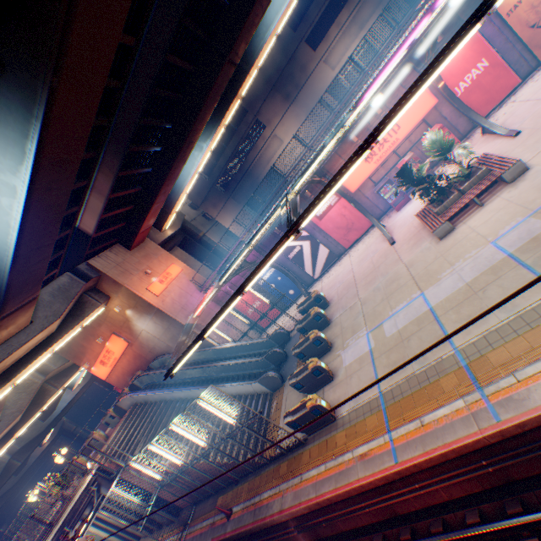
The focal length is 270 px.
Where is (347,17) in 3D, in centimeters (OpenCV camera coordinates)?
(844, -2792, 2983)

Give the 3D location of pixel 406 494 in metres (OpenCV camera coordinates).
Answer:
(3.96, 6.55, 7.89)

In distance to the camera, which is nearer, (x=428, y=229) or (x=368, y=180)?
(x=428, y=229)

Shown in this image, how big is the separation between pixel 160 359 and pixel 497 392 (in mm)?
22578

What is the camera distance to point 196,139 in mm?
19609

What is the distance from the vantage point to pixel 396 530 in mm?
7953

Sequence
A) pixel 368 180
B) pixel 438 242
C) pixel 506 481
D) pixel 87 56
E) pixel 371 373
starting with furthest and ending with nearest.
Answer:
pixel 368 180
pixel 438 242
pixel 371 373
pixel 87 56
pixel 506 481

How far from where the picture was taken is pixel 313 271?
21.9 meters

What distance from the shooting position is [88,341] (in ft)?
79.2

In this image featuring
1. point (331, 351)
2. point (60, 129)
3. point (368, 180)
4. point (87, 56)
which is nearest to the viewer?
point (87, 56)

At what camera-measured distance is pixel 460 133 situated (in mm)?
16172

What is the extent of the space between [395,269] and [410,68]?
37.1 feet

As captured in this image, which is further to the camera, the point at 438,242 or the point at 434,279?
the point at 438,242

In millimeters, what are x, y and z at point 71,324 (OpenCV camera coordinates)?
(-13212, 3563, 17953)

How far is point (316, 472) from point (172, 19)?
20.2 meters

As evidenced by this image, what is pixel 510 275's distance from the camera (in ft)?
27.7

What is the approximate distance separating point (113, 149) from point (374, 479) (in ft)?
64.3

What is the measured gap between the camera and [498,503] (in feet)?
21.4

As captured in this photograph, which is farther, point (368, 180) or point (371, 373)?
point (368, 180)

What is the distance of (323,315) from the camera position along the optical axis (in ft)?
52.4

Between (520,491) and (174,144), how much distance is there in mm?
22096

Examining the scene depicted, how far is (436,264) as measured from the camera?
11617 mm

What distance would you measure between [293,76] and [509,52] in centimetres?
2455
